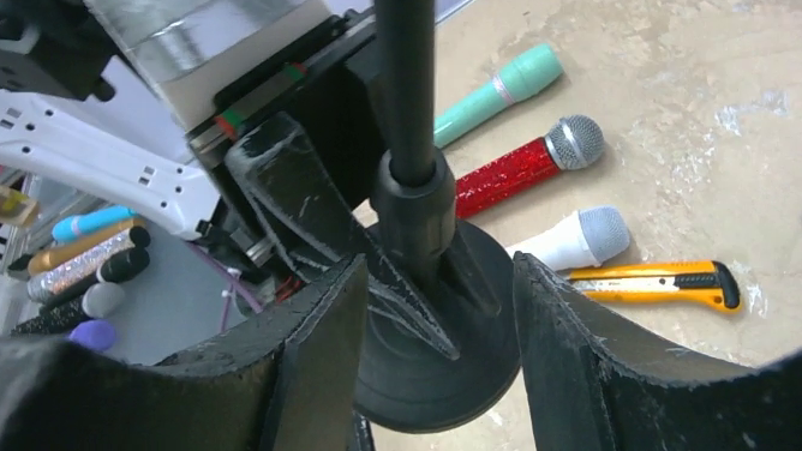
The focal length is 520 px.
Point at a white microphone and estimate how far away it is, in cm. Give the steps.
Pixel: (588, 238)
Opposite edges: (558, 223), (582, 266)
Size in pixels = √((582 - 558)² + (266 - 223)²) = 49 px
Physical size ≈ 4.0 cm
Depth = focal length · physical size / size in pixels = 520 · 4.0 / 49 = 42.4 cm
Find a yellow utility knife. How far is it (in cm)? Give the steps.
Pixel: (698, 282)
Opposite edges: (569, 273), (737, 288)
Size in pixels = √((737 - 569)² + (288 - 273)²) = 169 px
Physical size ≈ 12.5 cm
Depth = focal length · physical size / size in pixels = 520 · 12.5 / 169 = 38.5 cm
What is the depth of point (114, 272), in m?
0.746
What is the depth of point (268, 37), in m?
0.151
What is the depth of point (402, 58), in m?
0.098
